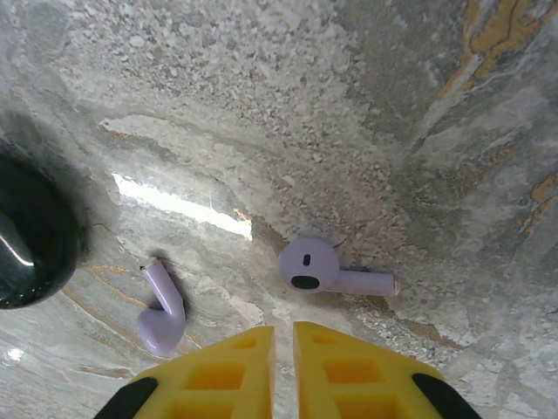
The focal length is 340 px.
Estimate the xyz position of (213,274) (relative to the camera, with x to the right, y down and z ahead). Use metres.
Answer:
(-0.021, 0.020, 0.105)

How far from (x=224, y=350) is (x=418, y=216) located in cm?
5.6

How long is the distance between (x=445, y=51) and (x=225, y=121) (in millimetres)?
51

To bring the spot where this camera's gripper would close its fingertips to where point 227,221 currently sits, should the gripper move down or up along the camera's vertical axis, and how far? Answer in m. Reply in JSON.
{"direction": "up", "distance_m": 0.032}

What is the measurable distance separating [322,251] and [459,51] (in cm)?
5.5

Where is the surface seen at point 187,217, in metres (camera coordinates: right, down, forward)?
(-0.026, 0.002, 0.098)

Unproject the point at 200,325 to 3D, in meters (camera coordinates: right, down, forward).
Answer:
(-0.027, 0.039, 0.116)

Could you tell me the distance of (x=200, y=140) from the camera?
0.087m

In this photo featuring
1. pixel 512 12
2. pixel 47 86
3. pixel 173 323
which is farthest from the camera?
pixel 173 323

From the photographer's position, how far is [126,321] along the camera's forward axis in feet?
0.399

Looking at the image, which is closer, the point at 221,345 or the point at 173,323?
the point at 221,345

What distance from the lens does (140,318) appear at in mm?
109

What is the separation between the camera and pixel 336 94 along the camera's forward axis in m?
0.076

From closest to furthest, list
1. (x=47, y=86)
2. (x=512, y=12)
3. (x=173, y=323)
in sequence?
1. (x=512, y=12)
2. (x=47, y=86)
3. (x=173, y=323)

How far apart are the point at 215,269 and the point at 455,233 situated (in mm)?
68

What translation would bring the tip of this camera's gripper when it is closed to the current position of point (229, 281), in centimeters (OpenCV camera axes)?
(-1.7, -1.3, 1.2)

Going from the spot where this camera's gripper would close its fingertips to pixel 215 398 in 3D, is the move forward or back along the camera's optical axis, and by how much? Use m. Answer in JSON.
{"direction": "back", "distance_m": 0.035}

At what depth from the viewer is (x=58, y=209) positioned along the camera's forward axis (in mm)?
95

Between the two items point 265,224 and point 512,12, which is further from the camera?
point 265,224

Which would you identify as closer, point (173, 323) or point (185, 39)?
point (185, 39)

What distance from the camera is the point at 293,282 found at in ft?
0.302

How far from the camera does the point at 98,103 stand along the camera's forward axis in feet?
0.287

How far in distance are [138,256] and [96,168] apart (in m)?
0.030

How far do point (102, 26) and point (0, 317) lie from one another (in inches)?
4.85

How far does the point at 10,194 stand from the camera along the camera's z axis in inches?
3.42

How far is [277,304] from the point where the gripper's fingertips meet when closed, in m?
0.014

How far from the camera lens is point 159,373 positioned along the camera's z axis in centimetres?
6.6
